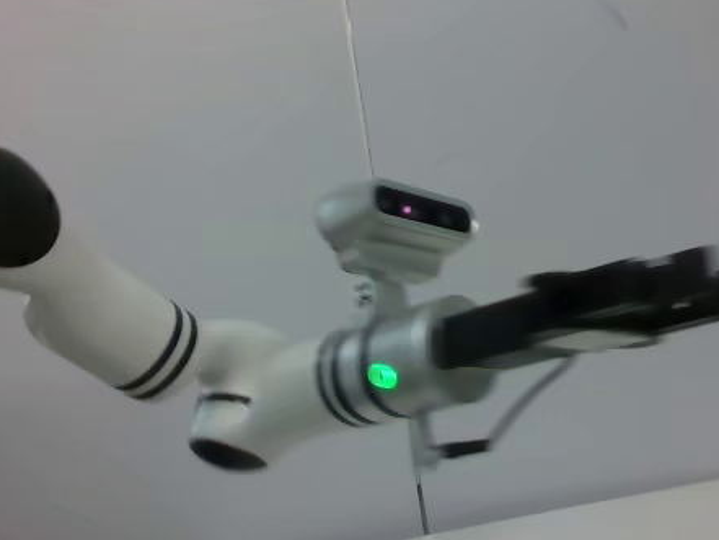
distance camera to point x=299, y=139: 87 cm
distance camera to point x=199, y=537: 86 cm
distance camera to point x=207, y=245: 86 cm
